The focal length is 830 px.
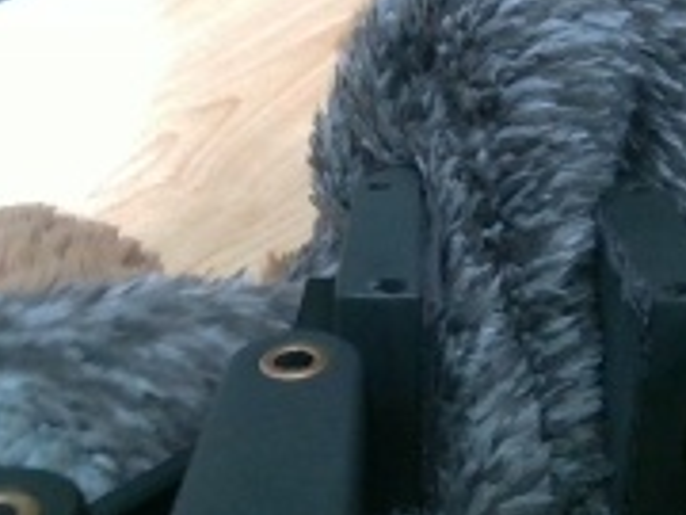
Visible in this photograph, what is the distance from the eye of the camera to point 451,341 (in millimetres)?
95

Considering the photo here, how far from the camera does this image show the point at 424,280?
87mm

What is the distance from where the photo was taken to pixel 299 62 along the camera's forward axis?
12.46 inches

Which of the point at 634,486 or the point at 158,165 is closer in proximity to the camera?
the point at 634,486

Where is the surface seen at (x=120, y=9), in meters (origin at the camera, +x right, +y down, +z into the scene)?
(-0.087, -0.098, 0.341)

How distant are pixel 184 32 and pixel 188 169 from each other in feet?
0.236

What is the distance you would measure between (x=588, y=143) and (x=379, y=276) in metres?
0.032

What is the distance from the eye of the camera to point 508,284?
0.097 m

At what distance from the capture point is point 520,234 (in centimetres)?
9.7

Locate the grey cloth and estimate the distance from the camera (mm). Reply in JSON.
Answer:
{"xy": [596, 43], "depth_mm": 96}

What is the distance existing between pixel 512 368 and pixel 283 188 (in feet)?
0.639

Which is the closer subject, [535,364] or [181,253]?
[535,364]

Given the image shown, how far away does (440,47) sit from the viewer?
0.340 feet

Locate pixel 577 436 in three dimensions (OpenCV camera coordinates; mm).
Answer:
(27, 21, 93)

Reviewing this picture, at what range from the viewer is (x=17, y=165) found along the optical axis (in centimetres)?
29.5

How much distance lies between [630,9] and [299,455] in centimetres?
6.8

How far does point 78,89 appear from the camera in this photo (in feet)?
1.035

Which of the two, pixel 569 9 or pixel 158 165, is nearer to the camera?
pixel 569 9
